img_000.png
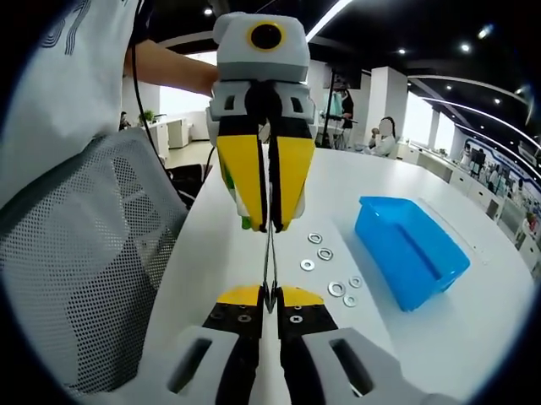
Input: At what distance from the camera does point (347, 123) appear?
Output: 2068 mm
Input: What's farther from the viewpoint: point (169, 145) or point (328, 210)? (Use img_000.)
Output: Point (169, 145)
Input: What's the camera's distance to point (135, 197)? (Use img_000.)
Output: 183 mm
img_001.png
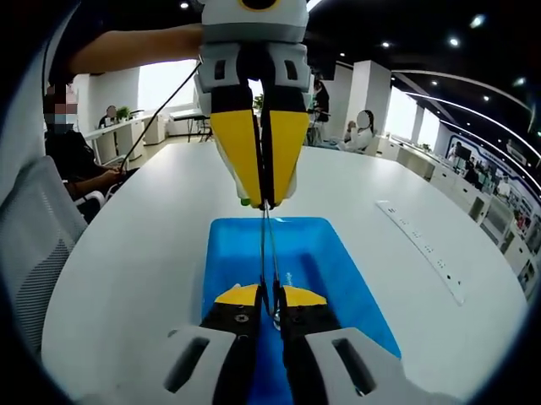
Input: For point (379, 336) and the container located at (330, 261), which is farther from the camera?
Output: The container located at (330, 261)
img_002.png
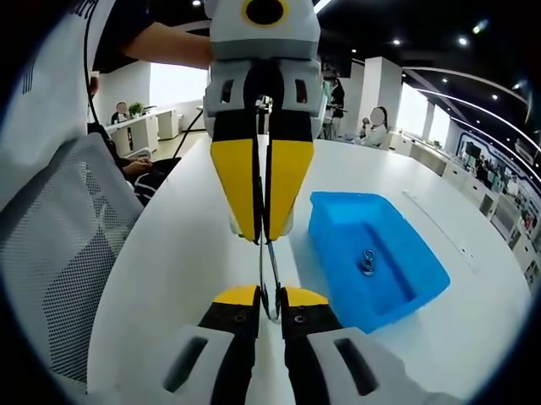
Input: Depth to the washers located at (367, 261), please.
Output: 184 mm
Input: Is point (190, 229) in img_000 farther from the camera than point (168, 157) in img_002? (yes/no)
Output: No
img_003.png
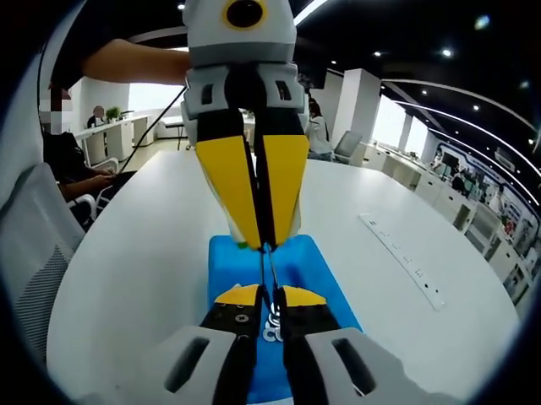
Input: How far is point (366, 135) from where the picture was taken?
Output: 3603 mm
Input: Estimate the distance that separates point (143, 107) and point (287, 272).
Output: 4808 mm
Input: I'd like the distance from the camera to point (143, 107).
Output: 2955 mm
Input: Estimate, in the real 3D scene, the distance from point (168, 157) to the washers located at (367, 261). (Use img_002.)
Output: 2975 mm
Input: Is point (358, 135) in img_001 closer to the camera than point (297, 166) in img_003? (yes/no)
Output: No
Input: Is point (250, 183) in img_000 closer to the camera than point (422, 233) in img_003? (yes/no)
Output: Yes
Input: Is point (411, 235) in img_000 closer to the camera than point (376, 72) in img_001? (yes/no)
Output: Yes
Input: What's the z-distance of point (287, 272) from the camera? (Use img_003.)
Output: 221 mm
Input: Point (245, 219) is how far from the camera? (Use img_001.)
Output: 171 mm
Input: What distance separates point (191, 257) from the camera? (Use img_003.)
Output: 215 mm
